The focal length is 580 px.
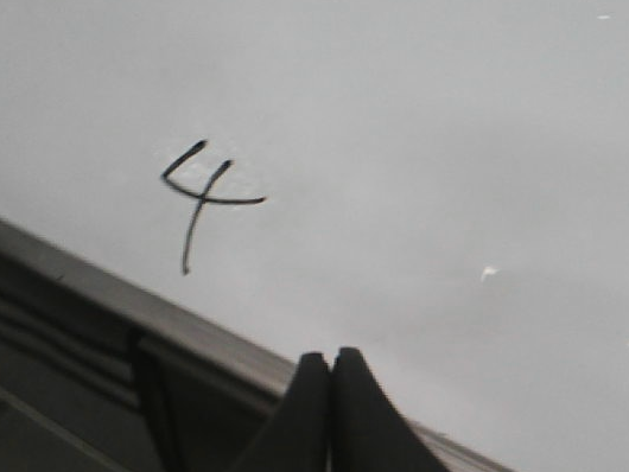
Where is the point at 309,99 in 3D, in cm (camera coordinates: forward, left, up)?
(30.6, 0.3, 7.2)

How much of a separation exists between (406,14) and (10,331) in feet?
1.651

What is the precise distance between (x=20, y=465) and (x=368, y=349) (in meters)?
1.108

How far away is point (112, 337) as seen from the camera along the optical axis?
0.482 m

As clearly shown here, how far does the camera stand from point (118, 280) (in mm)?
357

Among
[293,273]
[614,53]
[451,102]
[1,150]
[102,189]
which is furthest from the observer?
[1,150]

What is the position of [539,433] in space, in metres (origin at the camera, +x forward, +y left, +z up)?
(0.264, -0.103, -0.090)

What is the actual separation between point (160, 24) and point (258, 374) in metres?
0.208

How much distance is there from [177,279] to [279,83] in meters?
0.126

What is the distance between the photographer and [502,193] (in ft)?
0.877

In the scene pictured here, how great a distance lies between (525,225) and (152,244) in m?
0.210

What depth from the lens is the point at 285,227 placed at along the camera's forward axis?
0.314 m

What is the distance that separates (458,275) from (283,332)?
100mm

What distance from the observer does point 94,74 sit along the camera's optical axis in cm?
36.3

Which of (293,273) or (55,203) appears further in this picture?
(55,203)

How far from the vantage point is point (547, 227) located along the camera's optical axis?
26.0 centimetres

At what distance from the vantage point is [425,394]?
28.5 centimetres

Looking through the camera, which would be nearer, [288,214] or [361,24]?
[361,24]

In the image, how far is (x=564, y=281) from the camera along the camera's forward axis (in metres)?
0.258

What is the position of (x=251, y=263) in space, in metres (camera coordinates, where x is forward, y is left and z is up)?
(0.323, 0.035, -0.015)

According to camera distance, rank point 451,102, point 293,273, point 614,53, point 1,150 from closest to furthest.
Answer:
1. point 614,53
2. point 451,102
3. point 293,273
4. point 1,150

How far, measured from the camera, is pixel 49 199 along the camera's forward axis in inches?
14.89

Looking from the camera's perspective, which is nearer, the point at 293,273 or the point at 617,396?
the point at 617,396
